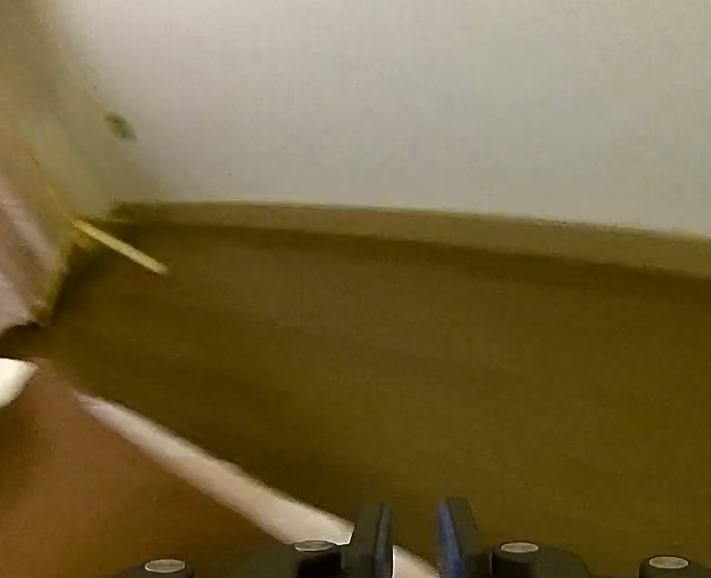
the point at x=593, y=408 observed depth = 0.99 m.
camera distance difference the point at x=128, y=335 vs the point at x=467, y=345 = 0.52 m.
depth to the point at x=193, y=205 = 2.02 m.
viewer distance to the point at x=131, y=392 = 1.52 m.
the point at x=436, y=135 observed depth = 1.29 m.
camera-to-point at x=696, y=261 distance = 1.09 m.
